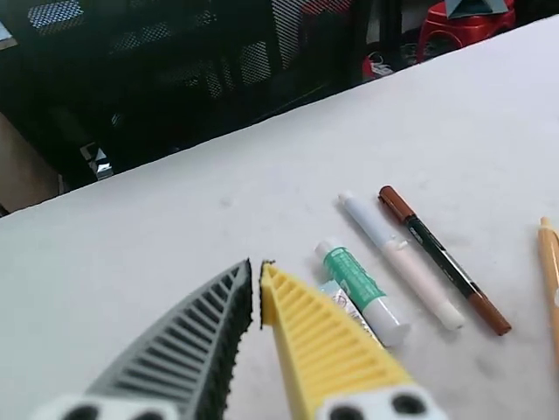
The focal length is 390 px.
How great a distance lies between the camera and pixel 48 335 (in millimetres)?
294

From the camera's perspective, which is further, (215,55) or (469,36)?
(469,36)

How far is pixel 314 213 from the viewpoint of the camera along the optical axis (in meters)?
0.334

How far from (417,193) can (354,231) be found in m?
0.067

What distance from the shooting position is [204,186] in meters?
0.398

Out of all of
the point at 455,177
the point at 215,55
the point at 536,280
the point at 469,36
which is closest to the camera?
the point at 536,280

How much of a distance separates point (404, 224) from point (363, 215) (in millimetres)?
31

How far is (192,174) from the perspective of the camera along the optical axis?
1.376 feet

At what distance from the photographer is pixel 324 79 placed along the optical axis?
0.656 meters

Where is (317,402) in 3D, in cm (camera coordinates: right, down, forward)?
(0.7, 3.9, 8.1)

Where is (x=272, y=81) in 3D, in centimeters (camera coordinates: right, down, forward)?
(-1.2, -20.1, 61.5)

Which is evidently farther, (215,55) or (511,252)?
(215,55)

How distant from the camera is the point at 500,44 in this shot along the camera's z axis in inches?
20.58

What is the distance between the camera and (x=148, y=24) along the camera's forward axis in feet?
1.569

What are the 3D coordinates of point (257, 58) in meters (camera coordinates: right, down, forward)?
(-0.035, -0.223, 0.579)

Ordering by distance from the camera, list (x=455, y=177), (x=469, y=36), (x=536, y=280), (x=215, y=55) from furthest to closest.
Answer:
1. (x=469, y=36)
2. (x=215, y=55)
3. (x=455, y=177)
4. (x=536, y=280)

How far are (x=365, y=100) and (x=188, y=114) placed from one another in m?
0.265

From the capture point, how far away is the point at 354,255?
0.292 metres

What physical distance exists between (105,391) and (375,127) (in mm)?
383

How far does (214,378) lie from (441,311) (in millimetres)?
185

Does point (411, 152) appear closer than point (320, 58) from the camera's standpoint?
Yes

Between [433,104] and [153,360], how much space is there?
42.6 centimetres

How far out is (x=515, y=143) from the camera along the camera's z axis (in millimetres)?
363
